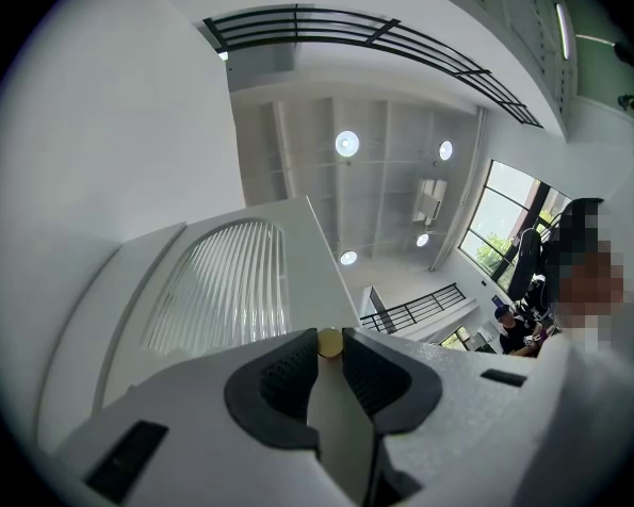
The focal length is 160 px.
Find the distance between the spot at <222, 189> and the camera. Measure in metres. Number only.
1.07

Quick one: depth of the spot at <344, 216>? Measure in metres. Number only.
4.94

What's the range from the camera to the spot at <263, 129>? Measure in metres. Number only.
3.28

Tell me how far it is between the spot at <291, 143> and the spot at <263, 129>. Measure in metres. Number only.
0.77

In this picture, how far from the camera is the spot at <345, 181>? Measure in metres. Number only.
4.30

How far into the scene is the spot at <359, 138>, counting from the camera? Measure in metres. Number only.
3.61

